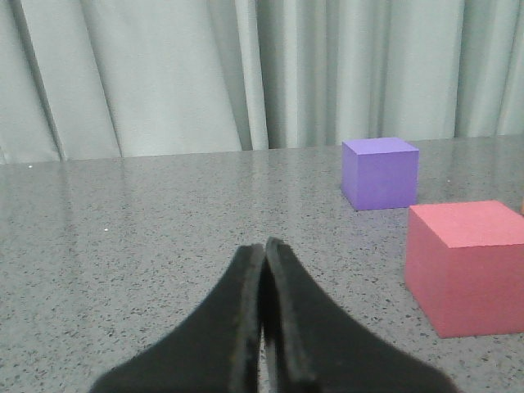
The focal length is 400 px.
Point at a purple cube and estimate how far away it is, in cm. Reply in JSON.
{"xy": [381, 172], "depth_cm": 39.5}
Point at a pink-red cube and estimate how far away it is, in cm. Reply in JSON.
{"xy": [471, 265], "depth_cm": 21.7}
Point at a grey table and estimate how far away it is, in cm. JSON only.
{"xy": [124, 230], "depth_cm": 39.6}
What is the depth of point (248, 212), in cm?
42.0
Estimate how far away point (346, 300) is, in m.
0.269
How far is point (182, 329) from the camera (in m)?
0.073
